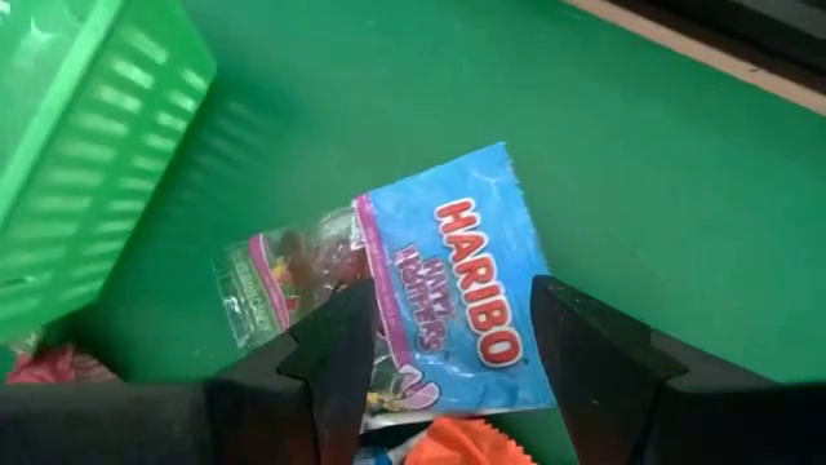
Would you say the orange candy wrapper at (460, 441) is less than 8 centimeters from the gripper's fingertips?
yes
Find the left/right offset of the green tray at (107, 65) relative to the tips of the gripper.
left 7.4 centimeters
